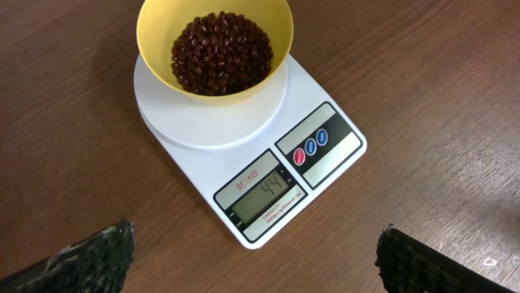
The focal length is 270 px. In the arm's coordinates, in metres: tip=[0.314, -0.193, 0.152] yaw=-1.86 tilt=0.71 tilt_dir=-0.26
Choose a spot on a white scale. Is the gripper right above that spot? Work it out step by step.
White scale: pixel (261, 150)
Where the gripper would land: (262, 225)
Offset right in the image ≈ -0.002 m
Offset up in the image ≈ 0.066 m
Image right, in the arm's axes = (cos(yaw), sin(yaw)) = (cos(-1.86), sin(-1.86)) = (-0.285, -0.958)
Image up, in the arm's axes = (-sin(yaw), cos(yaw)) = (0.958, -0.285)
Move = offset right × image right + offset up × image up = -0.002 × (-0.285, -0.958) + 0.066 × (0.958, -0.285) = (0.064, -0.017) m
New position = tip + move = (0.314, -0.193) + (0.064, -0.017) = (0.378, -0.210) m
Distance to move = √(0.064² + (-0.017)²) = 0.066 m
Lined up (within 0.02 m)? 0.066 ≥ 0.02, so no
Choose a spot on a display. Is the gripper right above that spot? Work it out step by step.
Display: pixel (264, 194)
Where the gripper would land: (262, 225)
Offset right in the image ≈ 0.001 m
Offset up in the image ≈ 0.027 m
Image right, in the arm's axes = (cos(yaw), sin(yaw)) = (cos(-1.86), sin(-1.86)) = (-0.285, -0.958)
Image up, in the arm's axes = (-sin(yaw), cos(yaw)) = (0.958, -0.285)
Move = offset right × image right + offset up × image up = 0.001 × (-0.285, -0.958) + 0.027 × (0.958, -0.285) = (0.026, -0.009) m
New position = tip + move = (0.314, -0.193) + (0.026, -0.009) = (0.340, -0.202) m
Distance to move = √(0.026² + (-0.009)²) = 0.028 m
Lined up (within 0.02 m)? 0.028 ≥ 0.02, so no
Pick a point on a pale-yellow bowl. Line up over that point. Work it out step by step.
Pale-yellow bowl: pixel (165, 15)
Where the gripper would land: (262, 225)
Offset right in the image ≈ -0.083 m
Offset up in the image ≈ 0.169 m
Image right, in the arm's axes = (cos(yaw), sin(yaw)) = (cos(-1.86), sin(-1.86)) = (-0.285, -0.958)
Image up, in the arm's axes = (-sin(yaw), cos(yaw)) = (0.958, -0.285)
Move = offset right × image right + offset up × image up = -0.083 × (-0.285, -0.958) + 0.169 × (0.958, -0.285) = (0.186, 0.031) m
New position = tip + move = (0.314, -0.193) + (0.186, 0.031) = (0.500, -0.162) m
Distance to move = √(0.186² + 0.031²) = 0.189 m
Lined up to begin with (within 0.02 m)? 0.189 ≥ 0.02, so no
